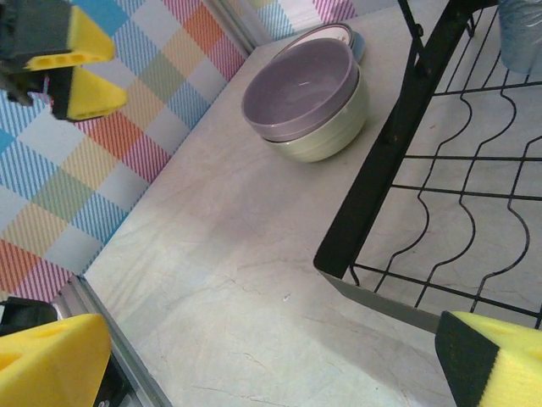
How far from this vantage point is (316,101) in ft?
1.510

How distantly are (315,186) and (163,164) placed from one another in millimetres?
515

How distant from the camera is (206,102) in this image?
0.877 m

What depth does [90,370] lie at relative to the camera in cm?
8.5

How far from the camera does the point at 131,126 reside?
2.512 feet

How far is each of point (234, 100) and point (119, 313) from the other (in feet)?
1.646

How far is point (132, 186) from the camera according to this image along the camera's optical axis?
0.789 m

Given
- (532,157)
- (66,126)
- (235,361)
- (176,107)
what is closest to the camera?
(532,157)

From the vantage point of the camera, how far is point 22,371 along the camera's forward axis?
0.063 metres

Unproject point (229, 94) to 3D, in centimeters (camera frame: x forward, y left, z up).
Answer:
(80.5, 9.2, 26.6)

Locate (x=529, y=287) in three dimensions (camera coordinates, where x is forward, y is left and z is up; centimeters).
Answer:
(24.0, -19.1, -6.0)

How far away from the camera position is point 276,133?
398 millimetres

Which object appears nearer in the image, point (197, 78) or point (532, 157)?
point (532, 157)

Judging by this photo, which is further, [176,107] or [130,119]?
[176,107]

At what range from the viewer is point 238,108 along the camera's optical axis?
2.365 feet

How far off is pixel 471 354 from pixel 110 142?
79.4 centimetres

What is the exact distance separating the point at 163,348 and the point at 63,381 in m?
0.393

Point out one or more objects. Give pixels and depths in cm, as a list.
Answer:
- pale green bowl (326, 140): 39.4 cm
